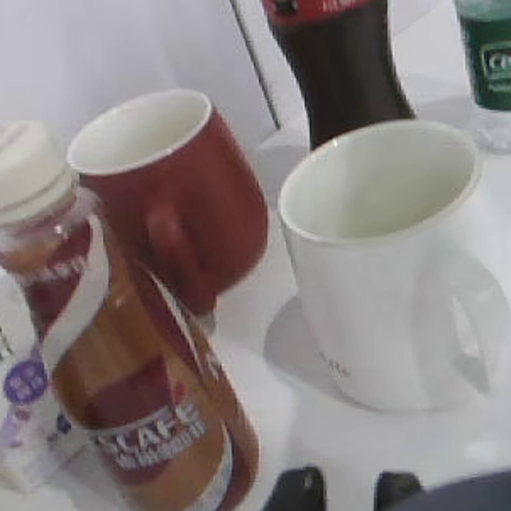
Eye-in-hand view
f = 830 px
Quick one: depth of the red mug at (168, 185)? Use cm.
39.8 cm

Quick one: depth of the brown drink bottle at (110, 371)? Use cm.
27.6 cm

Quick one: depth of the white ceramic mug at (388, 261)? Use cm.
29.3 cm

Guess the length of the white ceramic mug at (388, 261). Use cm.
12.0 cm

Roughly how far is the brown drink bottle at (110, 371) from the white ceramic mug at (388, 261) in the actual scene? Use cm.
10.2 cm

